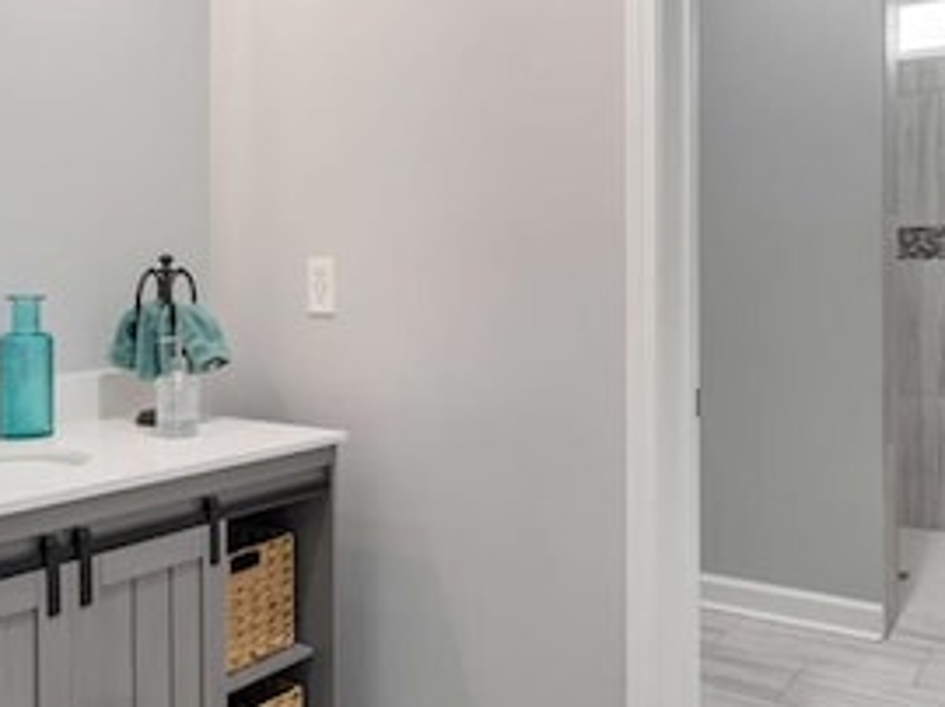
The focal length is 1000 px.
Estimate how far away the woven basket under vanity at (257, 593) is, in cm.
193.0
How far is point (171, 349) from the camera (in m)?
2.162
